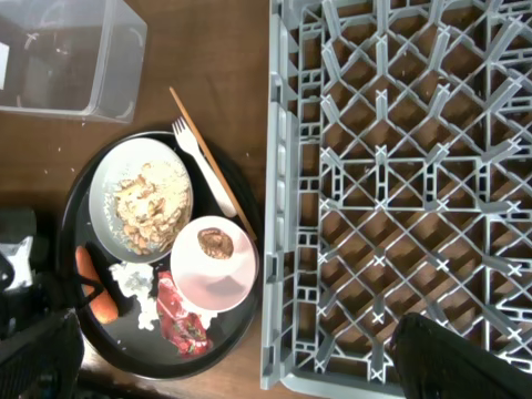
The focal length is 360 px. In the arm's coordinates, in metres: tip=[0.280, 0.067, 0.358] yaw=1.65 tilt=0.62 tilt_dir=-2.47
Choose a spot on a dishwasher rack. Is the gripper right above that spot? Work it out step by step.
Dishwasher rack: at (432, 170)
Spot straight below the gripper: (351, 250)
Offset right in the image ≈ 0.088 m
Offset up in the image ≈ 0.091 m
Image right, in the arm's axes = (cos(yaw), sin(yaw)) = (cos(1.65), sin(1.65)) = (-0.079, 0.997)
Image up, in the arm's axes = (-sin(yaw), cos(yaw)) = (-0.997, -0.079)
Move = offset right × image right + offset up × image up = 0.088 × (-0.079, 0.997) + 0.091 × (-0.997, -0.079) = (-0.098, 0.081) m
Goal = tip + move = (0.280, 0.067) + (-0.098, 0.081) = (0.182, 0.148) m
Length of the move = √((-0.098)² + 0.081²) = 0.127 m
Lined up (within 0.02 m)? 0.127 ≥ 0.02, so no
